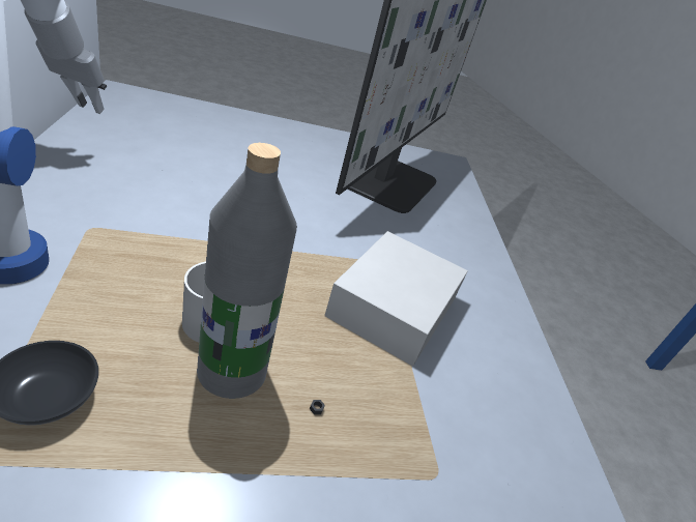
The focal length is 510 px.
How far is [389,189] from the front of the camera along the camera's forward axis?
112.3 cm

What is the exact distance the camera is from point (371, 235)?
974mm

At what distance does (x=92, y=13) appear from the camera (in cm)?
115.7

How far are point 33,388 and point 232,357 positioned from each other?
0.733 ft

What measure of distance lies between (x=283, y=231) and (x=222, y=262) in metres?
0.068

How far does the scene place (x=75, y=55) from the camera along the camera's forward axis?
0.758 m

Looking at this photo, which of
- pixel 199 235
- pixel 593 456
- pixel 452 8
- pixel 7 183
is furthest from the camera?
pixel 452 8

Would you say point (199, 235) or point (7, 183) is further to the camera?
point (199, 235)

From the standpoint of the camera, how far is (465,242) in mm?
1035

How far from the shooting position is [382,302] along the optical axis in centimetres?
71.6

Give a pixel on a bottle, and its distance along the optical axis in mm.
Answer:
(244, 278), 498 mm

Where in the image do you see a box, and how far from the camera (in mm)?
(396,296), 735 mm

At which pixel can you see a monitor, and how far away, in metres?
(405, 95), 0.956 metres

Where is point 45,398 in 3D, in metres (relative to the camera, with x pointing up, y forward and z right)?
(-0.152, 0.550, -0.335)

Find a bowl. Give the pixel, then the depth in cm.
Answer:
[40,382], 56.3 cm

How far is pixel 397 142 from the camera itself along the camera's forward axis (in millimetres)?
1052

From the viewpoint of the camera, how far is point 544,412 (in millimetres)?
717

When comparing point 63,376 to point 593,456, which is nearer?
point 63,376

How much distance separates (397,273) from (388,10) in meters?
0.376

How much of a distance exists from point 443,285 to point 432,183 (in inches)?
18.38

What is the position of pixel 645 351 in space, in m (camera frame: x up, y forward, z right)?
(-0.363, 2.068, 1.195)
